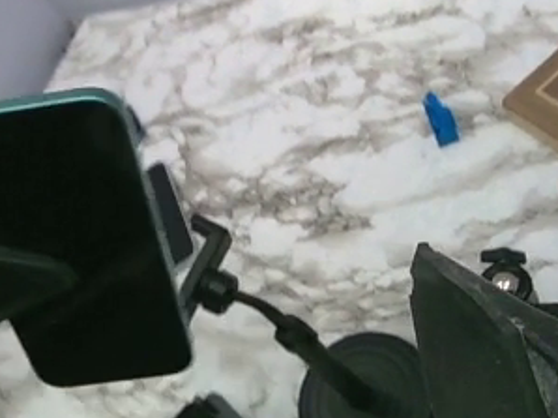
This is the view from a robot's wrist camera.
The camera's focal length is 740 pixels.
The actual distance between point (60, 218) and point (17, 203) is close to 1.6 cm.
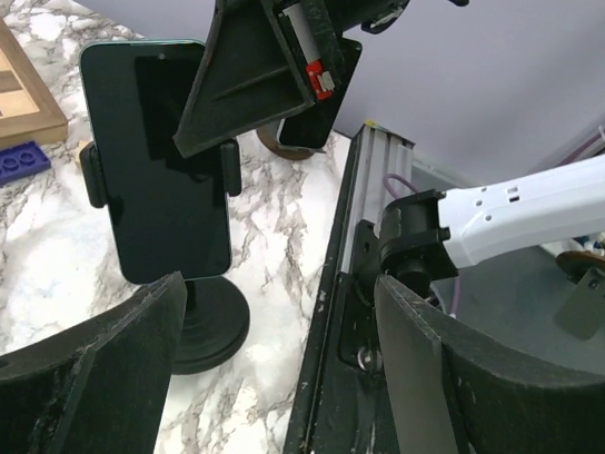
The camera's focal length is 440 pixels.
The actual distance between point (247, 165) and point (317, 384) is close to 28.1 cm.
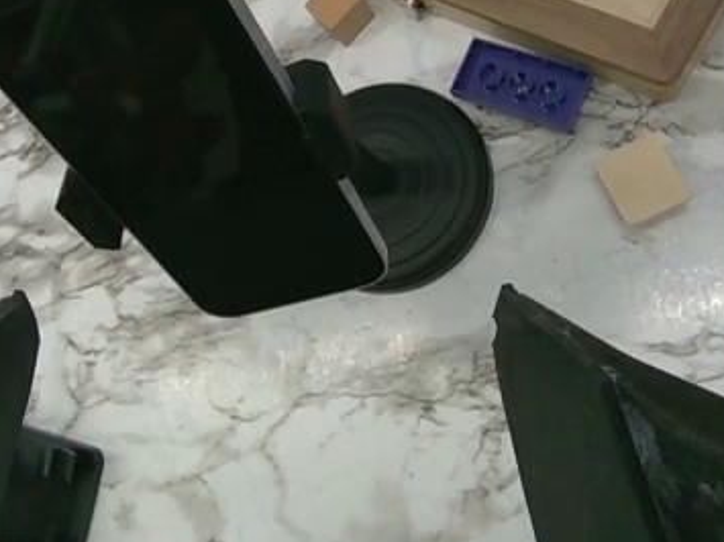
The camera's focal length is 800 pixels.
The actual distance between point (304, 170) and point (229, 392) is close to 24.3 cm.
